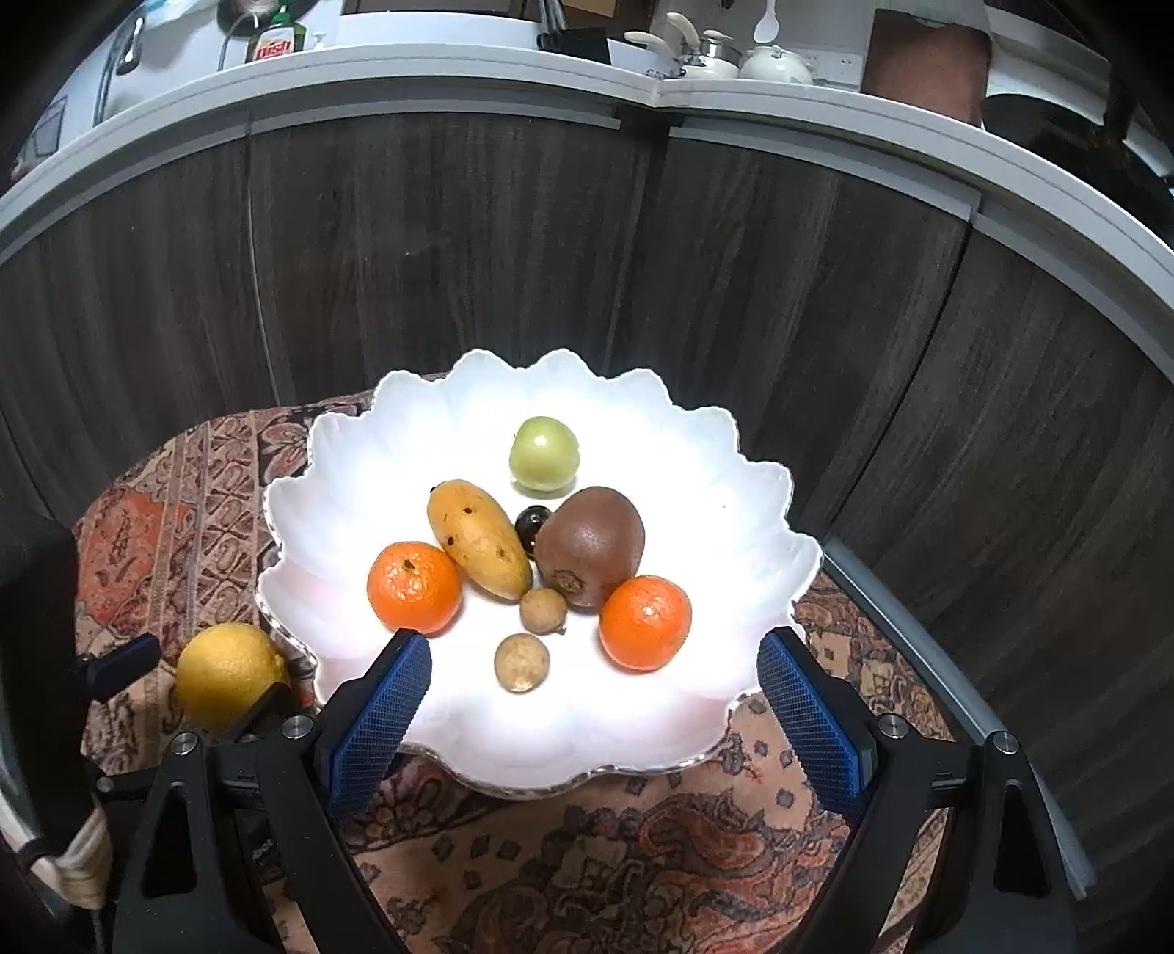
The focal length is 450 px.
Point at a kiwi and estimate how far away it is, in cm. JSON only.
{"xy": [588, 548], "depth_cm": 21.2}
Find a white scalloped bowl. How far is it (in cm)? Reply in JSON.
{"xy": [711, 508], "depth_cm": 28.8}
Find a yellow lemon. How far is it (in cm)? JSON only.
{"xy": [230, 664], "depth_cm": 13.7}
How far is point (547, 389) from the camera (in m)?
0.320
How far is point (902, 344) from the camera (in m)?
0.276
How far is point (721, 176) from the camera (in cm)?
35.6
